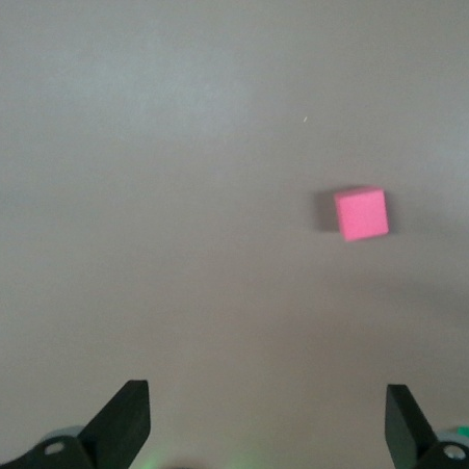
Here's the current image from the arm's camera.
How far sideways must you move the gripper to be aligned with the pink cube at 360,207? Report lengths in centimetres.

Close to 9.9 cm to the right.

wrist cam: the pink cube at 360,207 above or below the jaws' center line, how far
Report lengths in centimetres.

You need 9.1 cm up.

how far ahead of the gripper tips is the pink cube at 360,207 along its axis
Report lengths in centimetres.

About 38.6 cm.

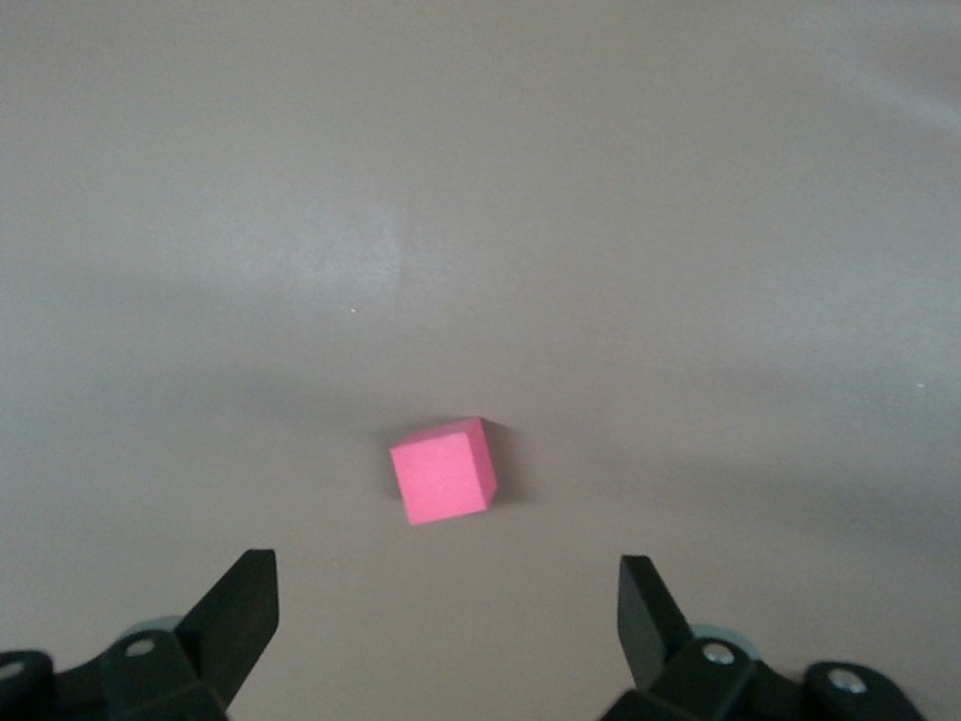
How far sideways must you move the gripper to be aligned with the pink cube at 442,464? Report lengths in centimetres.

Close to 2.1 cm to the left.

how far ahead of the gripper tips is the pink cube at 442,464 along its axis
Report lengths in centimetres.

About 25.5 cm.

